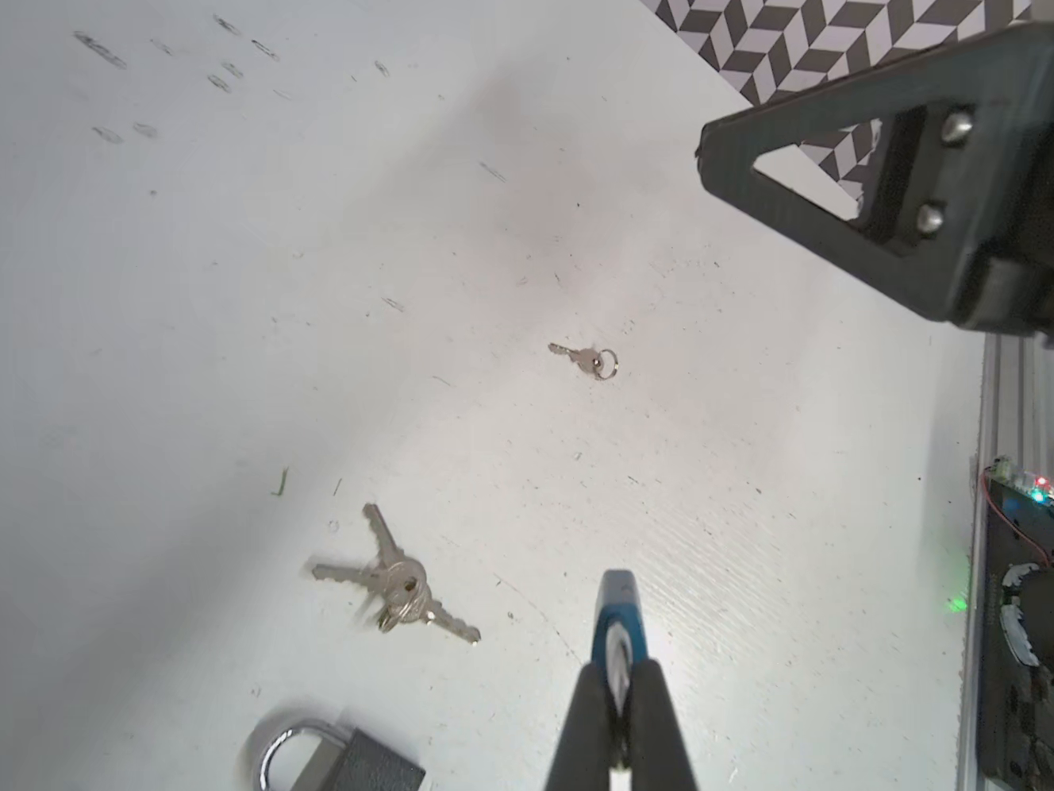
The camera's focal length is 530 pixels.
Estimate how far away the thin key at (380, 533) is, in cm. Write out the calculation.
True span ~ 2.5 cm
Edge pixels: (366, 505), (395, 563)
Span in the image = sqrt((395 - 366)**2 + (563 - 505)**2) = 65 px
Depth = focal length * true span / span in the image = 530 * 2.5 / 65 = 20.4 cm
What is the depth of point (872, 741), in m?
0.278
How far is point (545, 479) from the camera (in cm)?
24.9
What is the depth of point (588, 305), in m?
0.294
